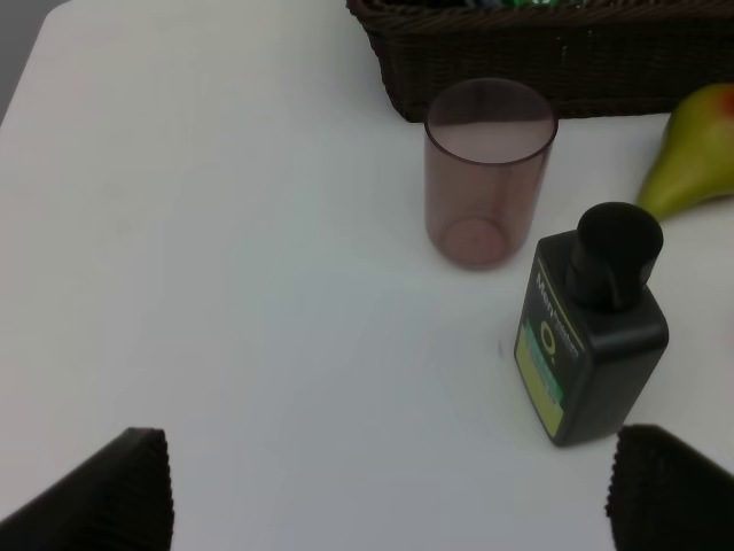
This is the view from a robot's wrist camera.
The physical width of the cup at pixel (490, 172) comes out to 6.2cm.
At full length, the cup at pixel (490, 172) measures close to 10.5cm.
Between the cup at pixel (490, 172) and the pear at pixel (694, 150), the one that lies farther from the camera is the pear.
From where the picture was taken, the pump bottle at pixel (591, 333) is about 26.9cm away.
